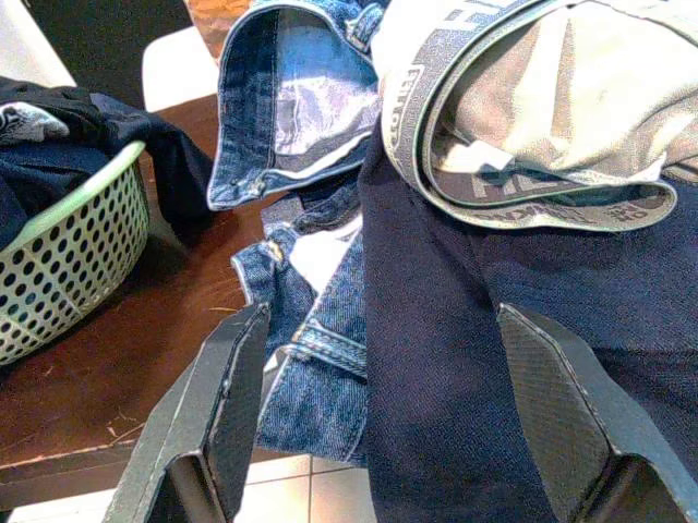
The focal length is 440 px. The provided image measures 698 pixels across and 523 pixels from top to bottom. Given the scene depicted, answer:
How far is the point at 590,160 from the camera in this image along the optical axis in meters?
0.15

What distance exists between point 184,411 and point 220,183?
0.23 meters

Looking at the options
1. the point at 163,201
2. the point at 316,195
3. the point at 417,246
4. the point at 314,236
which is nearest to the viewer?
the point at 417,246

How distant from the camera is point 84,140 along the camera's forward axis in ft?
0.93

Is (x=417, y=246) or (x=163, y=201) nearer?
(x=417, y=246)

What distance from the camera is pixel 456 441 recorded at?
0.455ft

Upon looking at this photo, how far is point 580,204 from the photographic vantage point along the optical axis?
16.8cm

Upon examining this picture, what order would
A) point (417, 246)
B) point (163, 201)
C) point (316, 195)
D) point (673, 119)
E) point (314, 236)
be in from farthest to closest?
point (163, 201)
point (316, 195)
point (314, 236)
point (417, 246)
point (673, 119)

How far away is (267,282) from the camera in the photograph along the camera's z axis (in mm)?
222

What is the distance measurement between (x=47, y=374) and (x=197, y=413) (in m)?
0.28

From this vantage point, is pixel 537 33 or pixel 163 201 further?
pixel 163 201

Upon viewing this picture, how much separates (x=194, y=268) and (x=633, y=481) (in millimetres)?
313

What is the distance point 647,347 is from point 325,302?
112 mm

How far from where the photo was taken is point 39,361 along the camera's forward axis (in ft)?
0.97

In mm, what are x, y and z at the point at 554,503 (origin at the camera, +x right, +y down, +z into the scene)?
(38, 47, 83)

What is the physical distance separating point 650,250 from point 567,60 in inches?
2.89

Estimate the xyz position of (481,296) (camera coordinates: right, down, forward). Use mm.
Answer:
(50, 15, 169)

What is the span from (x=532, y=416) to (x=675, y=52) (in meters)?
0.12

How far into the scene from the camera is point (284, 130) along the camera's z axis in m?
0.31

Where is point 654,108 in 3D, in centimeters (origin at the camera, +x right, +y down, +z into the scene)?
(9.5, -4.6, 13.7)

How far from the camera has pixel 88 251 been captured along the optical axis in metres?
0.29

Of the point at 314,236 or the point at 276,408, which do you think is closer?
the point at 276,408

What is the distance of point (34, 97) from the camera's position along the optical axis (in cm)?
27.3
